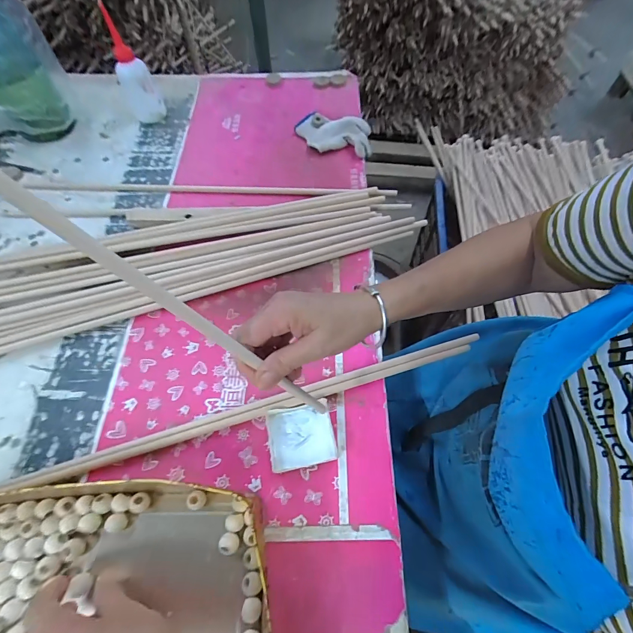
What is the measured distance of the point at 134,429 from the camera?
0.416 m

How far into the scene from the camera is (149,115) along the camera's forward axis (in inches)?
28.73

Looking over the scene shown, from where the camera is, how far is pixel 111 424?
1.379 ft

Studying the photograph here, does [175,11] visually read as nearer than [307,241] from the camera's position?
No

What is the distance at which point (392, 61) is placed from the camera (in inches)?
56.46

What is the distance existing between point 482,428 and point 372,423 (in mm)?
125

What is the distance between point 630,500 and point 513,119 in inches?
63.21

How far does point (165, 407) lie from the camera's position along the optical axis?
43.0cm

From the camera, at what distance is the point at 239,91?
2.609ft

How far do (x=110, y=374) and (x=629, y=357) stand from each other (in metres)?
0.535

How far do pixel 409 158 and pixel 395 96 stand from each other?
9.69 inches

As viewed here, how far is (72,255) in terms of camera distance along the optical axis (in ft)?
1.783

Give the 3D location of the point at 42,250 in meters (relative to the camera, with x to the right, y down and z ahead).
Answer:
(-0.436, -0.102, 0.567)

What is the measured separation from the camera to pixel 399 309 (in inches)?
12.40

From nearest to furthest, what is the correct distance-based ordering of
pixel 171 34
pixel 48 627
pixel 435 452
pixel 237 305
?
pixel 48 627 → pixel 435 452 → pixel 237 305 → pixel 171 34

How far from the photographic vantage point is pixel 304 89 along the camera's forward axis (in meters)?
0.780

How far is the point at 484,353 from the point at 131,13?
1334 mm

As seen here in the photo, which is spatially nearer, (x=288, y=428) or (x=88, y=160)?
(x=288, y=428)

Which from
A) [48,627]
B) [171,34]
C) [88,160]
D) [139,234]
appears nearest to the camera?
[48,627]

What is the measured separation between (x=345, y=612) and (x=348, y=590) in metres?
0.018

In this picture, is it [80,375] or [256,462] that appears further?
[80,375]

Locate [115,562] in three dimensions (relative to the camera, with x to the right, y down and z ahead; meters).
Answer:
(-0.203, 0.251, 0.337)

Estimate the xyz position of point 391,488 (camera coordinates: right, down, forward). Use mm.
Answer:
(85, 196, 367)
